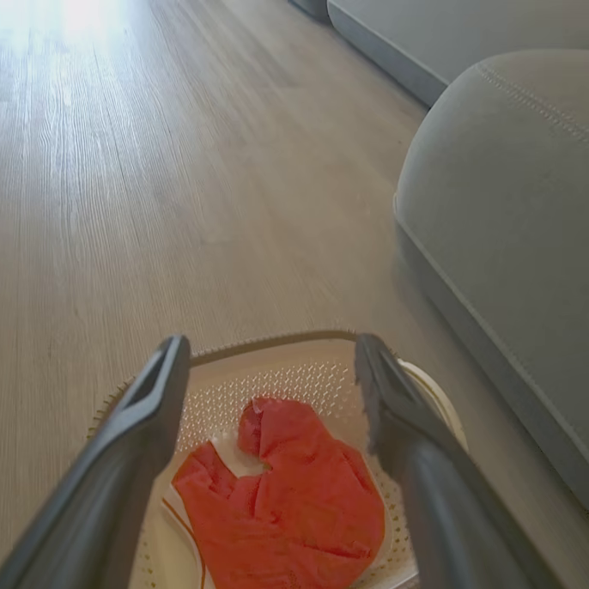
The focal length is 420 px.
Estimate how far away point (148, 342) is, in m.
0.573
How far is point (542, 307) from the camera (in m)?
0.423
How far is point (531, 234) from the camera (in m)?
0.423
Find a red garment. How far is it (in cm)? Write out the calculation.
Position in the image: (288, 515)
Opposite edges: (198, 545), (366, 466)
Span in pixels = √((366 − 198)² + (545 − 466)²) = 186 px
Physical span ≈ 18.2 cm
Depth = focal length × physical span ÷ span in pixels = 420 × 18.2 ÷ 186 = 41.1 cm
